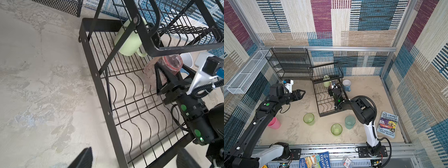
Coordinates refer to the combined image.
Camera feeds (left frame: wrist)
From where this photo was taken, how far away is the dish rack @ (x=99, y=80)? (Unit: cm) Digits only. 33.9
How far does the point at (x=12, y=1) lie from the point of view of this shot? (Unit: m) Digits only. 0.399
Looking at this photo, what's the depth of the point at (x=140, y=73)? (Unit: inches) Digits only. 18.0
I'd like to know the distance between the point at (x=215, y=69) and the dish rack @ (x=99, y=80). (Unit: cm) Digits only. 25.5
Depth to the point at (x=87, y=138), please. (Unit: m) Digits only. 0.341
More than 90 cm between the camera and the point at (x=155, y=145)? no
